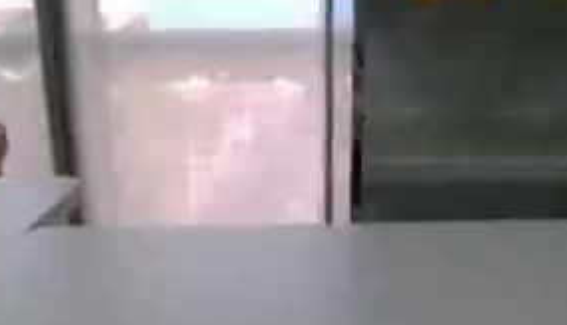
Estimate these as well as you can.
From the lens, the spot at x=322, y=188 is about 1753 millimeters away.
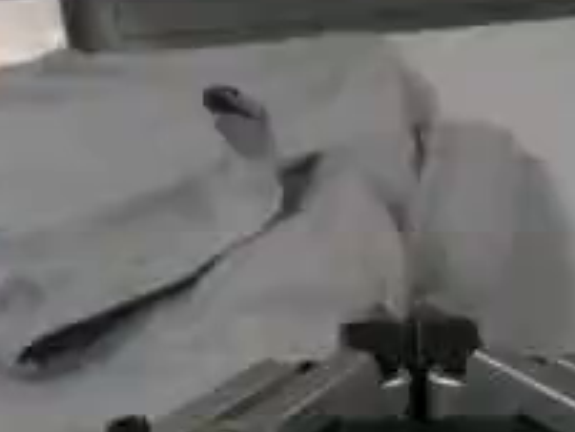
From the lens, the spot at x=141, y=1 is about 1446 millimeters away.
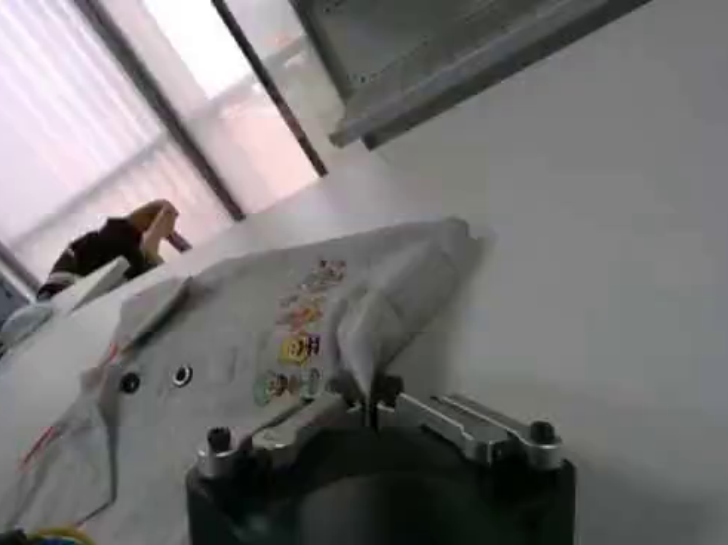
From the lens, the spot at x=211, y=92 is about 1725 millimeters away.
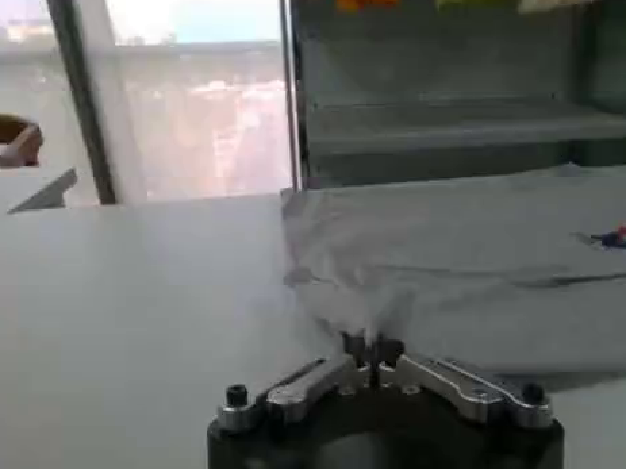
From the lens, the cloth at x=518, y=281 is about 319 millimeters away.
